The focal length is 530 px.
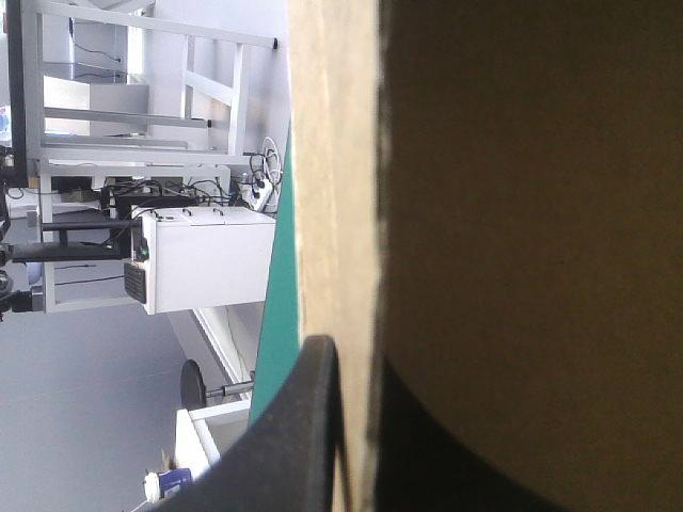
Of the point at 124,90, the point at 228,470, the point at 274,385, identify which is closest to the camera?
the point at 228,470

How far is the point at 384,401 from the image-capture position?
0.085m

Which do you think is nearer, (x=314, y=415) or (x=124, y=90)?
(x=314, y=415)

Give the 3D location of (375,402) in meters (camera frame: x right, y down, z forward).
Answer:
(0.006, 0.028, 0.085)

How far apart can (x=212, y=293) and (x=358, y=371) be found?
305.2 centimetres

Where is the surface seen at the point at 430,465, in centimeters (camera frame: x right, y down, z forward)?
(1.2, 3.0, 6.7)

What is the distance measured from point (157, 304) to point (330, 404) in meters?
3.024

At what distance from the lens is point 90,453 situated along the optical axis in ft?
10.523

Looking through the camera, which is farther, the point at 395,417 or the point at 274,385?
the point at 274,385

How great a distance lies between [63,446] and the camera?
3222mm

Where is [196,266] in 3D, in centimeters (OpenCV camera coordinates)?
(-79.3, 20.4, 296.0)

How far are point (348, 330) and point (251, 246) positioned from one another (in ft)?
9.862

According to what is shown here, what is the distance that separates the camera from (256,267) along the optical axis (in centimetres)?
310.8

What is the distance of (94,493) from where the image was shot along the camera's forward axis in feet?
9.919

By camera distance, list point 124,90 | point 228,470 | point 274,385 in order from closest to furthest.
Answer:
point 228,470 → point 274,385 → point 124,90

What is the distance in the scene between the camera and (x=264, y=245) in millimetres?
3094

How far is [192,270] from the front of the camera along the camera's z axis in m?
2.955

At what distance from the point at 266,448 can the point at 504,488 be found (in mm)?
31

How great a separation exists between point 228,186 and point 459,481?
336.5cm

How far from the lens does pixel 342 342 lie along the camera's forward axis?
10.4 centimetres

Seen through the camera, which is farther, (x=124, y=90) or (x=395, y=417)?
(x=124, y=90)

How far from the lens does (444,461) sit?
6.9 cm
